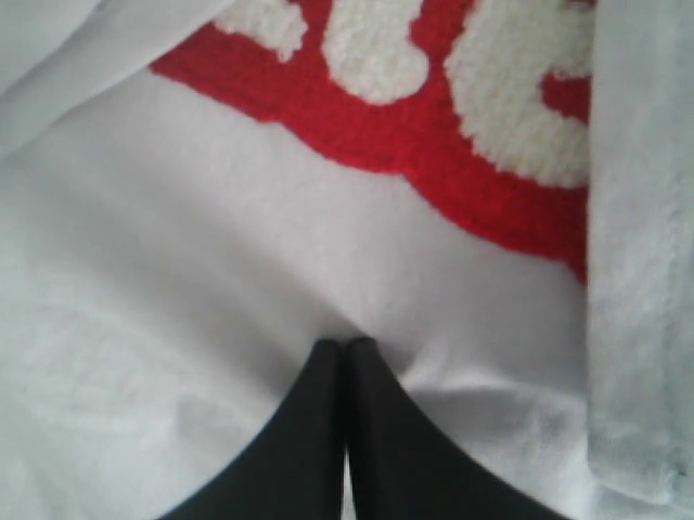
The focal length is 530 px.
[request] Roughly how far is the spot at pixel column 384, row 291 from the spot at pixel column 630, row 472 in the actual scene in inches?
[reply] Best guess: 2.1 inches.
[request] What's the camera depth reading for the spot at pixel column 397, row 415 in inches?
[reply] The depth is 3.2 inches.
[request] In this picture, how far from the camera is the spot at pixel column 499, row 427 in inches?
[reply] I'd estimate 4.0 inches.
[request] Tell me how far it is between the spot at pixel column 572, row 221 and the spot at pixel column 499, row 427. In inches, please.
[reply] 1.7 inches or so.
